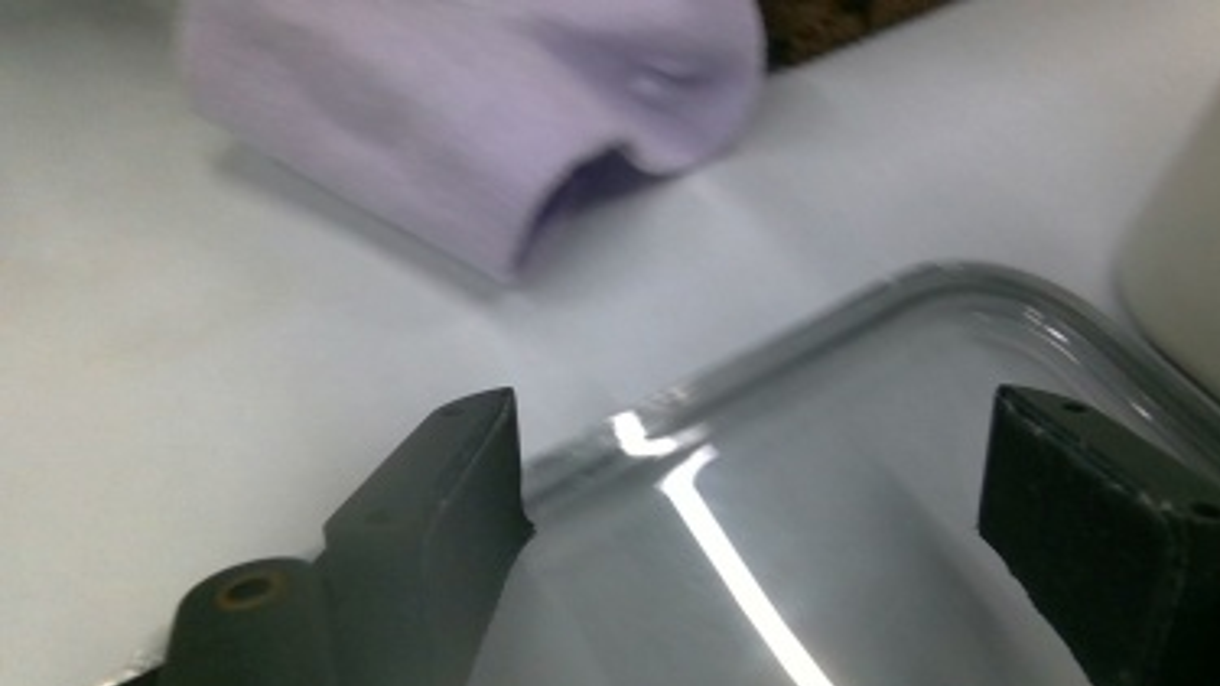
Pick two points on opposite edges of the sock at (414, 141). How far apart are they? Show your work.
Real size ≈ 10.2 cm
Edge pixels: (245, 141), (730, 141)
Size in the image = 730 - 245 = 485 px
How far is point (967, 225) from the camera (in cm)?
15.2
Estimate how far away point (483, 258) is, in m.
0.138
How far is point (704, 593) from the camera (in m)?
0.111
